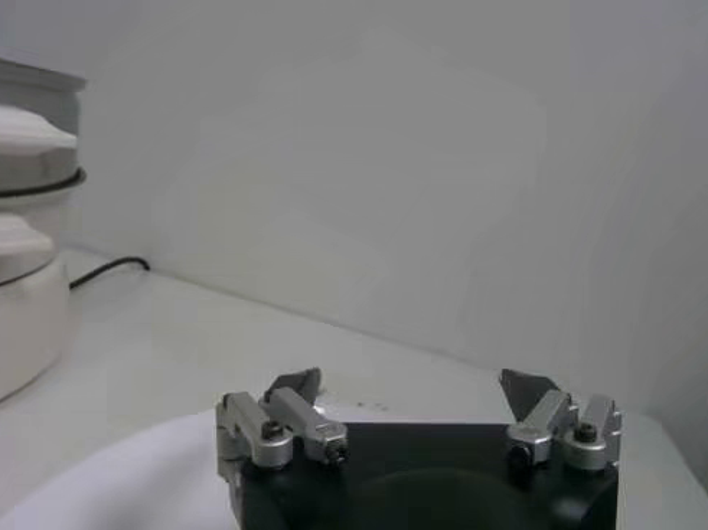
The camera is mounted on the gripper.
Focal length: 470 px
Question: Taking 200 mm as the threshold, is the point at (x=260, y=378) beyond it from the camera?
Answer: yep

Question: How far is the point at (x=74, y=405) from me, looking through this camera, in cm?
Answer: 35.6

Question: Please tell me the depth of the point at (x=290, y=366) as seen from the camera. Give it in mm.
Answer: 460

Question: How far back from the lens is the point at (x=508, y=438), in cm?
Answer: 14.7

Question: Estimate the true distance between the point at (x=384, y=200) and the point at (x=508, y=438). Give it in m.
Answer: 0.392

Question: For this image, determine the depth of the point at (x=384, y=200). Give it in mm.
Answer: 518

